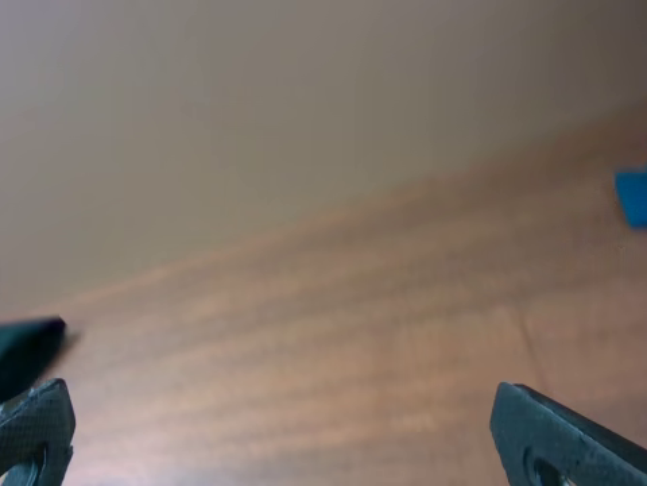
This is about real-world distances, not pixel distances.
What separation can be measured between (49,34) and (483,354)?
60.2 cm

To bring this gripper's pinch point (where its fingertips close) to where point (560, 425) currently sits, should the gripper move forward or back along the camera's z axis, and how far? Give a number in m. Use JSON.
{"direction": "back", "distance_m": 0.017}

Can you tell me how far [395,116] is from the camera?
567 mm

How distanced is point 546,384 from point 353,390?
133 mm

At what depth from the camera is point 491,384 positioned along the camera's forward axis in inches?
12.05

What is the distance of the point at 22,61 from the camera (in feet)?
1.748

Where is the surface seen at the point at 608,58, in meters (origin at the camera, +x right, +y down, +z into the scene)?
(0.330, -0.214, 0.528)

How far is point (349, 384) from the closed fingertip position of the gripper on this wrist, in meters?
0.268

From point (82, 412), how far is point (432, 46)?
56.9 cm

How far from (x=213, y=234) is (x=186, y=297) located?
12.4 centimetres

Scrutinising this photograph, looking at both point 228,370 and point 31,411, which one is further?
point 228,370

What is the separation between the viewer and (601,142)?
20.33 inches

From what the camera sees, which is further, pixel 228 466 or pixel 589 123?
pixel 589 123

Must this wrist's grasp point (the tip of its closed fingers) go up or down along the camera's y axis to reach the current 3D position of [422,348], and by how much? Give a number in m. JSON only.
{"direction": "down", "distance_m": 0.050}

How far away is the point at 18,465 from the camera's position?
0.073m

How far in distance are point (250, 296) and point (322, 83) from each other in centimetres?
27.8

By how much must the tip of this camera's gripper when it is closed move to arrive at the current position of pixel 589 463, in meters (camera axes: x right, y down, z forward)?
(0.048, 0.000, -0.024)

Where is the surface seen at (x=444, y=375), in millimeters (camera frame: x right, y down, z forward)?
(87, 97, 325)

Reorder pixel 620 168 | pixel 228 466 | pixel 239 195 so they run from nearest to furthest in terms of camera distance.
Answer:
pixel 228 466
pixel 620 168
pixel 239 195

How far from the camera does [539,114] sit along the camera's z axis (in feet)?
1.846

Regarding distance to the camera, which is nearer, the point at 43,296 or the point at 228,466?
the point at 228,466

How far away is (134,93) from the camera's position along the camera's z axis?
55.4 cm

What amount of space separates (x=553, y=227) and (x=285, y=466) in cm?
31.8

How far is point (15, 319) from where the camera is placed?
2.531 feet

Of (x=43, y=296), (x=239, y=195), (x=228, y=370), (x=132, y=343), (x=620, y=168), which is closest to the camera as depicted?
(x=228, y=370)

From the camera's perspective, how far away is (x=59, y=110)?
1.856ft

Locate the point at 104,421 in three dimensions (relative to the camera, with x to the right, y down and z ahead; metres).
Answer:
(-0.220, 0.179, 0.421)
